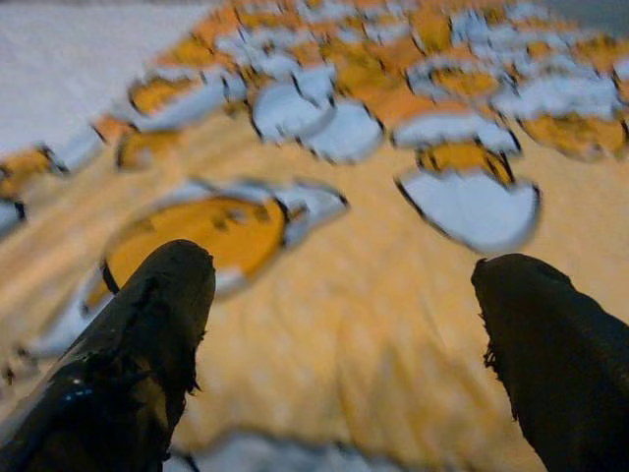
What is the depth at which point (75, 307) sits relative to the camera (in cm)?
27.5

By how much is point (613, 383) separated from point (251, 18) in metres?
0.946

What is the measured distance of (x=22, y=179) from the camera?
1.137 ft

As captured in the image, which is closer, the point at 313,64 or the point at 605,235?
the point at 605,235

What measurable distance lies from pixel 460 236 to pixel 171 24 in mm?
837

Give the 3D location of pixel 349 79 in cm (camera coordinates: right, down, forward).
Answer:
(4.8, -21.2, 54.7)

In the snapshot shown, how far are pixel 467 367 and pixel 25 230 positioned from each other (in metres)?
0.342

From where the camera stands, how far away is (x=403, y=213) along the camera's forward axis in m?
0.335

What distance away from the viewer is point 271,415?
0.782 ft

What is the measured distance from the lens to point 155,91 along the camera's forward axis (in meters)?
0.535

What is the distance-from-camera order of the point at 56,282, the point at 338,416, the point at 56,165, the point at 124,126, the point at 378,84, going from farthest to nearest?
1. the point at 378,84
2. the point at 124,126
3. the point at 56,165
4. the point at 56,282
5. the point at 338,416

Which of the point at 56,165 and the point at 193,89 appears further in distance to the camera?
the point at 193,89

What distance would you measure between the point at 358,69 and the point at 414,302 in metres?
0.418

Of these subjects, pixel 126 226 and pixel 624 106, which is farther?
pixel 624 106

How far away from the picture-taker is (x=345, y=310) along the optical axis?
0.869 ft

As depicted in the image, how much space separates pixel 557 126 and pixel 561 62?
226 millimetres

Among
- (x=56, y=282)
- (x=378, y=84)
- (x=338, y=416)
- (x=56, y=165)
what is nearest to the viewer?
(x=338, y=416)

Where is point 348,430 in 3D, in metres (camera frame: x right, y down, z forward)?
(0.020, 0.115, 0.230)

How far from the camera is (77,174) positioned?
0.357 metres

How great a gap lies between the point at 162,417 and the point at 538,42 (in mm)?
816

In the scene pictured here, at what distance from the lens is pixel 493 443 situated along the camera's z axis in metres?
0.225

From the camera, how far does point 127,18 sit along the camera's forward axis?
3.030 feet

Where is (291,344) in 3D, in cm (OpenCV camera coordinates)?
(-1.5, 7.1, 25.2)
